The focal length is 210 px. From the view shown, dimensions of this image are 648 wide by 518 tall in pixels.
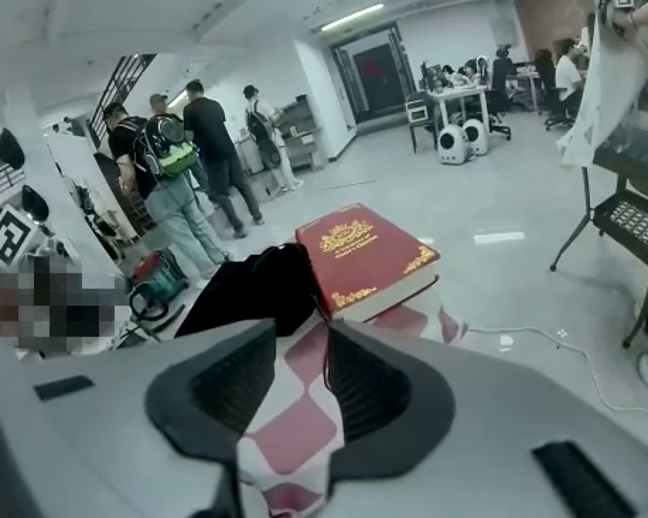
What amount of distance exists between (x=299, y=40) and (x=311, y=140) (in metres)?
1.998

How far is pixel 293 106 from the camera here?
3126 millimetres

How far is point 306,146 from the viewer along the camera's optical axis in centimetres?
331.5

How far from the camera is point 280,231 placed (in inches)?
84.60

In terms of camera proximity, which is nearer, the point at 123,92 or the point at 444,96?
the point at 444,96

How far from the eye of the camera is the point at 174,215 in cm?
137.1

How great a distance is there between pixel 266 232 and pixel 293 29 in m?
3.743

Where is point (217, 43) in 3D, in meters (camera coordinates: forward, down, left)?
(1.995, -3.311, 1.625)

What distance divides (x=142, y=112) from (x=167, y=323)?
501.6 centimetres

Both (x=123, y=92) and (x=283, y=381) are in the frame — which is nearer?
(x=283, y=381)

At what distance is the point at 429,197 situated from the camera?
1.741m

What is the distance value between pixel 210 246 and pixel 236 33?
3665mm

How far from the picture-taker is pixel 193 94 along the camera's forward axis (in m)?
1.509

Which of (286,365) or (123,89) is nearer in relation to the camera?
(286,365)

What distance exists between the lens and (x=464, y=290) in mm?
1004

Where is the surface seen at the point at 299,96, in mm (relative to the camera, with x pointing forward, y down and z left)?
(3021, -2817, 387)

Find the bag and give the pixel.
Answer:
(252,288)

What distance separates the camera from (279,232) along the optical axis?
214.0cm
